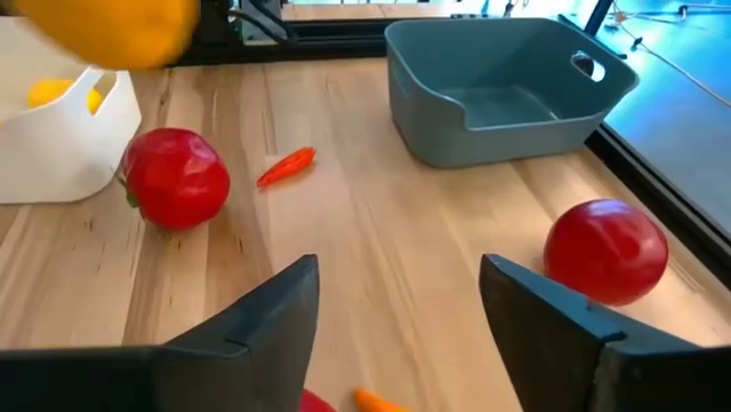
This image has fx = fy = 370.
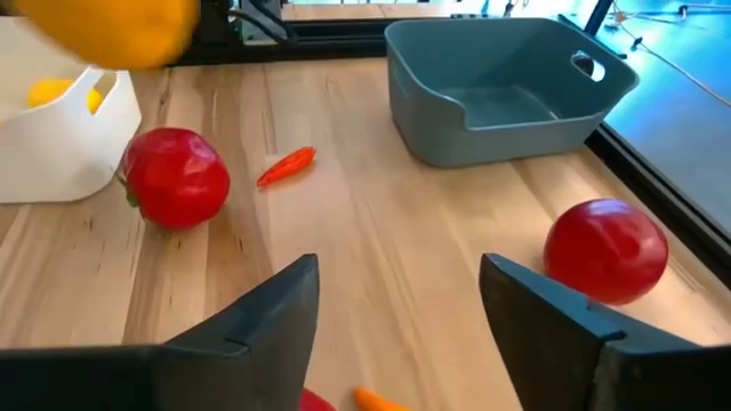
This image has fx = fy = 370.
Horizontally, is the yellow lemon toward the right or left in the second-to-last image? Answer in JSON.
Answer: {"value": "left"}
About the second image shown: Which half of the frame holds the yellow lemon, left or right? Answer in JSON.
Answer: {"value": "left"}
